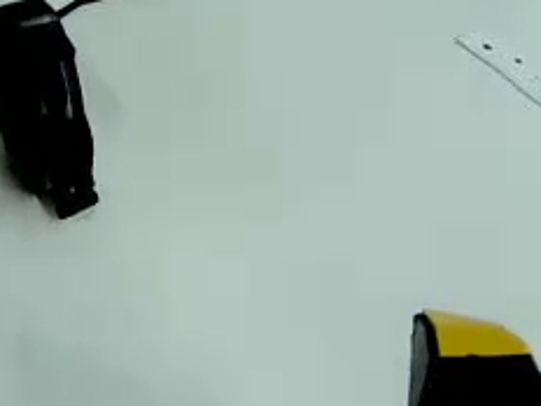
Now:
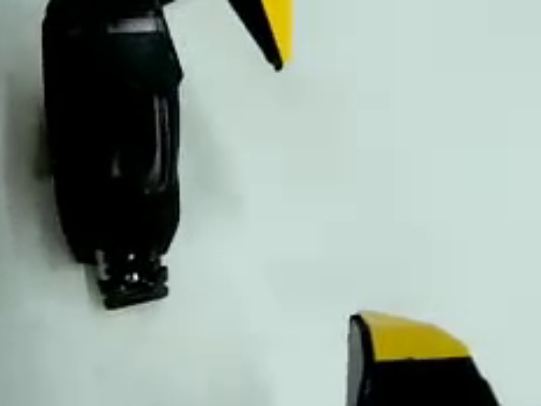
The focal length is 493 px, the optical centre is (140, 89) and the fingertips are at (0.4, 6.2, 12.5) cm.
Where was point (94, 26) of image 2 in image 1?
[19, 22]
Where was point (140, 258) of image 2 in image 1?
[76, 175]
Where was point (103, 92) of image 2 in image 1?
[27, 58]
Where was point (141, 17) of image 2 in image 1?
[42, 15]
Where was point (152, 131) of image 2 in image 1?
[63, 83]
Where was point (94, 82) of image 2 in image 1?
[18, 55]
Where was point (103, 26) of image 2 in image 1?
[18, 23]
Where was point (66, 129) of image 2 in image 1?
[4, 91]
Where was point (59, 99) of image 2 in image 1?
out of view
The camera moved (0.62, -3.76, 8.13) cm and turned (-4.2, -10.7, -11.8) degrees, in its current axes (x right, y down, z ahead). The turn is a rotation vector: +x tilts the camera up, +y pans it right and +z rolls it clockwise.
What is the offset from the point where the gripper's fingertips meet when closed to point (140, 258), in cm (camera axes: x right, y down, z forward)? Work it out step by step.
Same point in image 1: (76, 175)
Lens distortion: small
Without the rotation = (76, 175) rotated by (4.2, 10.7, 11.8) degrees = (156, 132)
Disparity in y = 132 − 258 = -126 px
Pixels from centre = 132 − 89 = 43 px
Depth = (focal length × move down − pixels from centre × move ahead) / disparity = (493 × (-3.76) − 43 × 8.13) / (-126) = (-1853.68 − 349.59) / (-126) = -2203.27 / (-126) = 17.5 cm
Right of the camera ≈ 0.0 cm
Down from the camera ≈ 6.2 cm
From the fingertips = (right, down, depth) − fingertips = (0.0, 6.2, 17.5) − (0.4, 6.2, 12.5) = (-0.4, 0.0, 5.0) cm
If I closed now, would that point be between the fingertips? no
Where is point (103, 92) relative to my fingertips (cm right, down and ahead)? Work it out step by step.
Same point in image 1: (27, 58)
Lens distortion: small
Without the rotation = (27, 58) rotated by (4.2, 10.7, 11.8) degrees = (132, 10)
Disparity in y = 10 − 92 = -82 px
Pixels from centre = 10 − 89 = -79 px
Depth = (focal length × move down − pixels from centre × move ahead) / disparity = (493 × (-3.76) − (-79) × 8.13) / (-82) = (-1853.68 − (-642.27)) / (-82) = -1211.41 / (-82) = 14.8 cm
Right of the camera = (x − centre x) × depth / focal length = (103 − 140) × 14.8 / 493 = -1.1 cm
Down from the camera = (y − centre y) × depth / focal length = (92 − 89) × 14.8 / 493 = 0.1 cm
From the fingertips = (right, down, depth) − fingertips = (-1.1, 0.1, 14.8) − (0.4, 6.2, 12.5) = (-1.5, -6.1, 2.3) cm
If I closed now, would that point be between the fingertips? no
